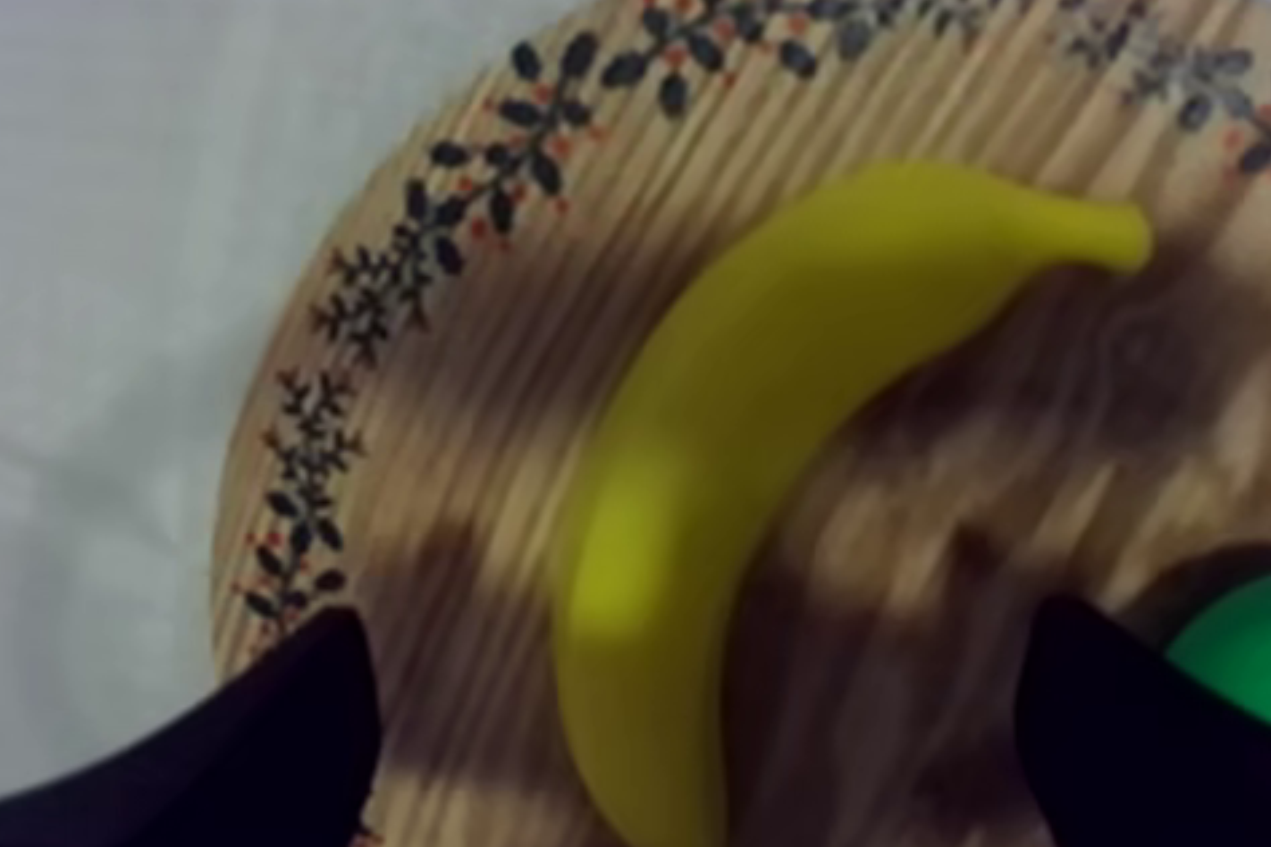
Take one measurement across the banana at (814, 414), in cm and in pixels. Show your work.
Actual size ≈ 12.9 cm
Opposite edges: (572, 755), (986, 175)
Size in pixels = √((986 − 572)² + (755 − 175)²) = 713 px
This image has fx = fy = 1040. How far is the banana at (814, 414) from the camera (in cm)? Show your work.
Depth = focal length × actual size / size in pixels = 1040 × 12.9 / 713 = 18.8 cm
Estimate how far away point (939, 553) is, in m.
0.201
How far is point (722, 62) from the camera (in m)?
0.186
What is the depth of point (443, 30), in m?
0.201
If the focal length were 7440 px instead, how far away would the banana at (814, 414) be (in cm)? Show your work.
Depth = focal length × actual size / size in pixels = 7440 × 12.9 / 713 = 134.6 cm
